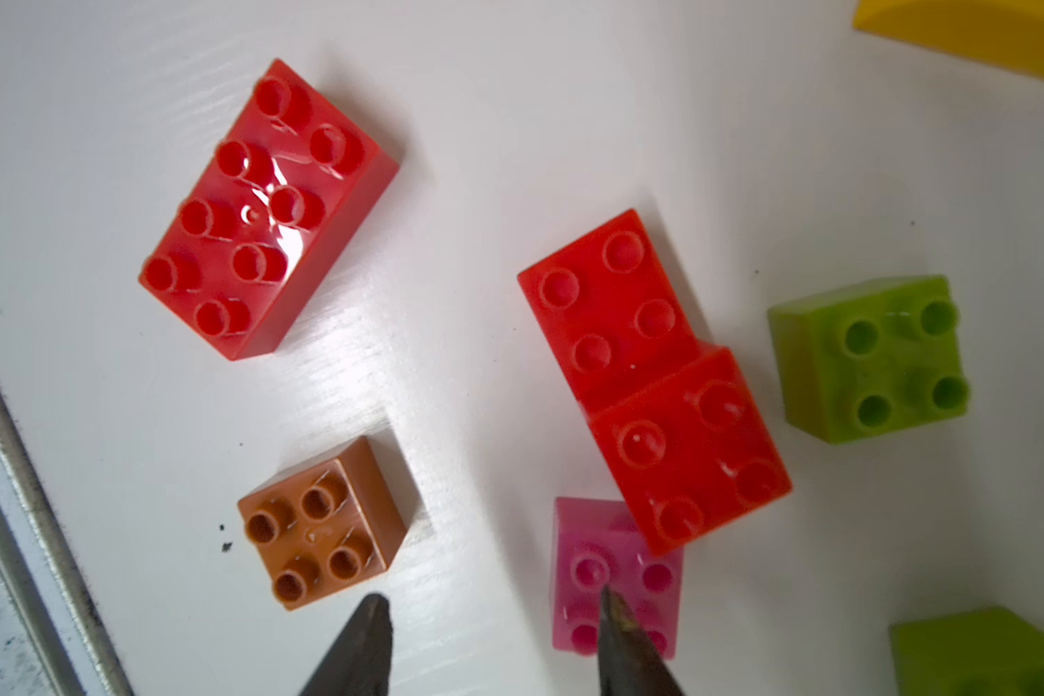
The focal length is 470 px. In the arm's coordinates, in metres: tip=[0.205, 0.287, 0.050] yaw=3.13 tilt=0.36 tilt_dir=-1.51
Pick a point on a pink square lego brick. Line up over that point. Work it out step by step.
Pink square lego brick: at (601, 554)
Going straight down, the gripper lands at: (496, 526)
Error right in the image ≈ 0.026 m
Error up in the image ≈ 0.004 m
Image right, in the arm's axes = (cos(yaw), sin(yaw)) = (cos(3.13), sin(3.13)) = (-1.000, 0.012)
Image up, in the arm's axes = (-sin(yaw), cos(yaw)) = (-0.012, -1.000)
Move = error right × image right + error up × image up = 0.026 × (-1.000, 0.012) + 0.004 × (-0.012, -1.000) = (-0.026, -0.004) m
Target = tip + move = (0.205, 0.287) + (-0.026, -0.004) = (0.179, 0.283) m
Distance to move = √((-0.026)² + (-0.004)²) = 0.026 m
Lined up already (within 0.02 m)? 0.026 ≥ 0.02, so no
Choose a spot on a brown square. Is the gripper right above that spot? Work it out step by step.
Brown square: at (322, 522)
Going straight down, the gripper lands at: (496, 526)
Error right in the image ≈ -0.046 m
Error up in the image ≈ 0.007 m
Image right, in the arm's axes = (cos(yaw), sin(yaw)) = (cos(3.13), sin(3.13)) = (-1.000, 0.012)
Image up, in the arm's axes = (-sin(yaw), cos(yaw)) = (-0.012, -1.000)
Move = error right × image right + error up × image up = -0.046 × (-1.000, 0.012) + 0.007 × (-0.012, -1.000) = (0.046, -0.008) m
Target = tip + move = (0.205, 0.287) + (0.046, -0.008) = (0.251, 0.279) m
Distance to move = √(0.046² + (-0.008)²) = 0.047 m
Lined up (within 0.02 m)? 0.047 ≥ 0.02, so no
